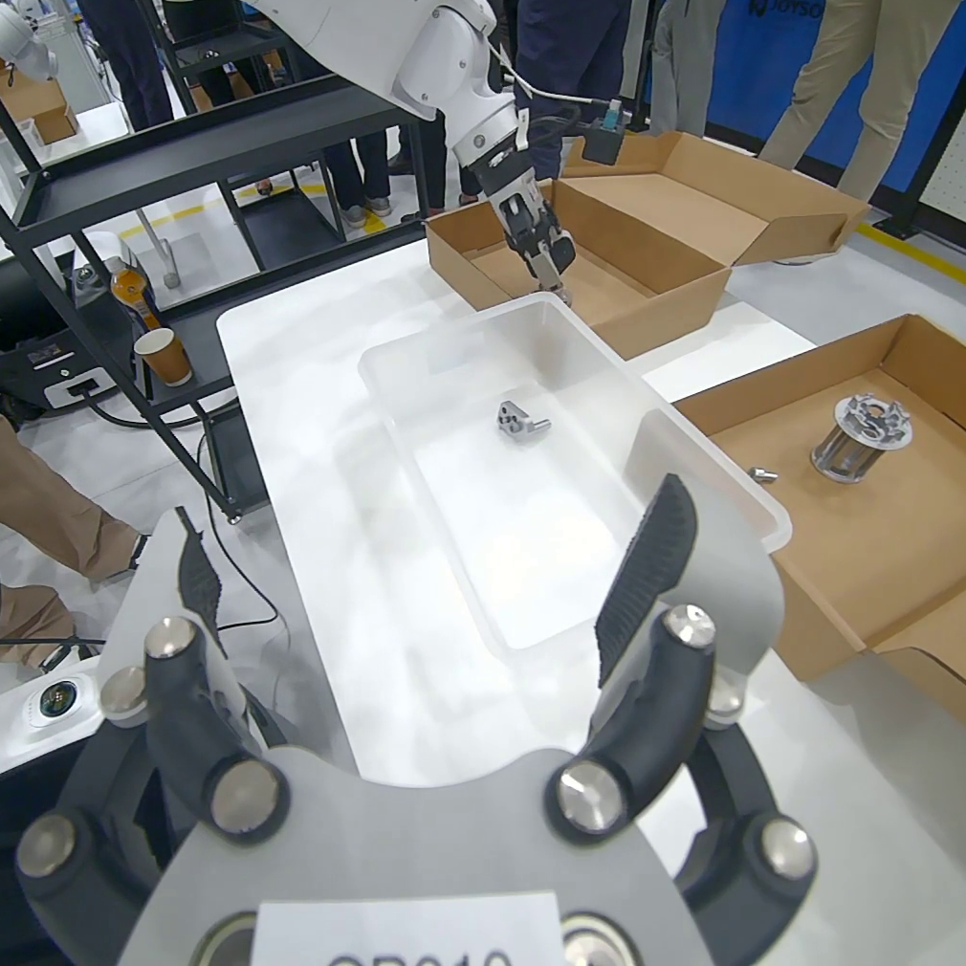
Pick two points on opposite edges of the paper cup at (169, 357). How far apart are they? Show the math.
True size ≈ 11.6 cm
Edge pixels: (146, 333), (189, 378)
Size in the image = √((189 - 146)² + (378 - 333)²) = 62 px
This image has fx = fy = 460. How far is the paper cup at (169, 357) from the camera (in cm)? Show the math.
Distance from the camera = focal length × true size / size in the image = 460 × 11.6 / 62 = 86.1 cm
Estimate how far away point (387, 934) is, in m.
0.044
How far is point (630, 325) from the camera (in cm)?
47.7
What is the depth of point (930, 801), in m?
0.245
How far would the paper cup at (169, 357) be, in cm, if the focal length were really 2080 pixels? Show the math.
Distance from the camera = focal length × true size / size in the image = 2080 × 11.6 / 62 = 389.2 cm
